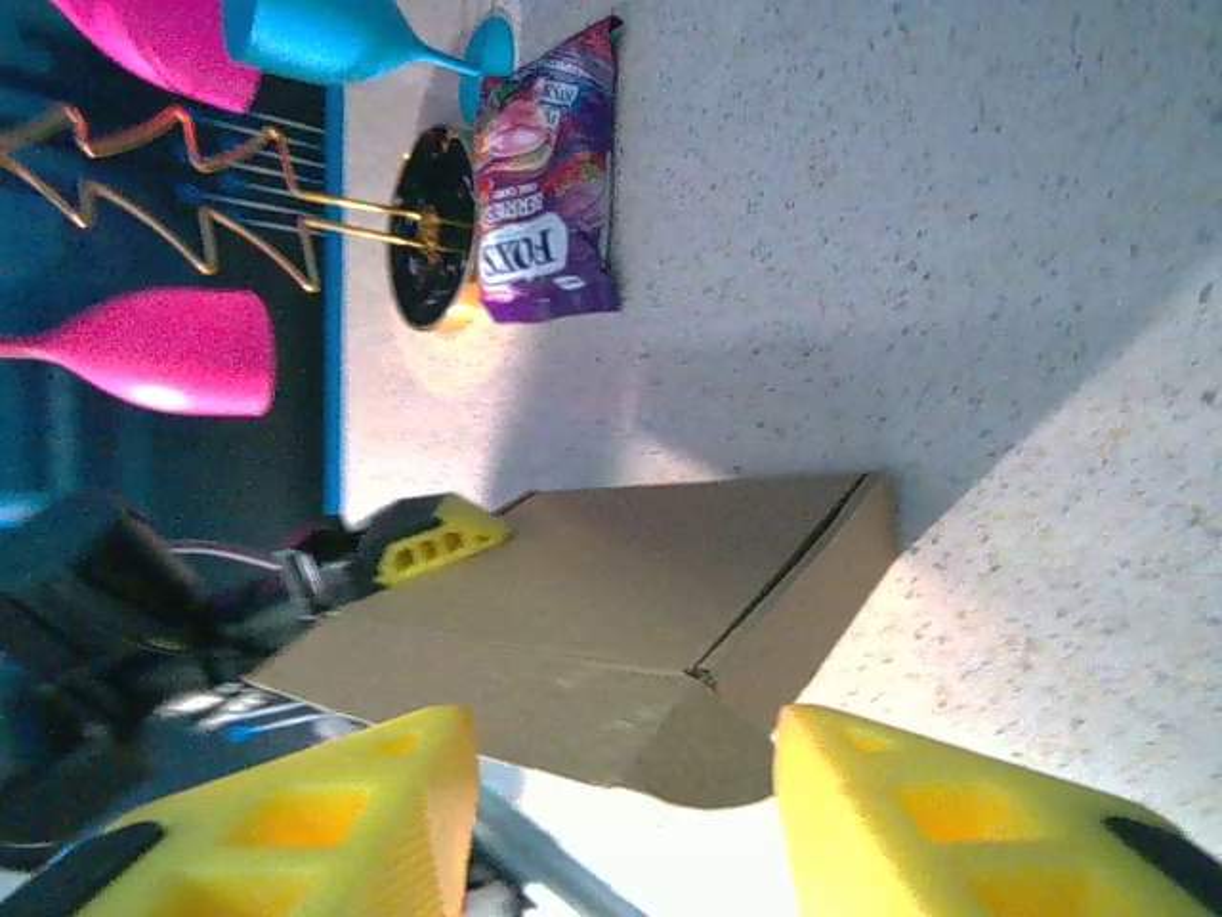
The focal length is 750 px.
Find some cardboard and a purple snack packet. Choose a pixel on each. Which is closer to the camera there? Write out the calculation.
Cardboard: pixel (631, 644), depth ≈ 22.4 cm
Purple snack packet: pixel (545, 128), depth ≈ 44.1 cm
Comparison: 22.4 < 44.1
Closer: cardboard
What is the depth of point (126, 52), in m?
0.462
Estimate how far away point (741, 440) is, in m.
0.368
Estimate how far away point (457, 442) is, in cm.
58.6
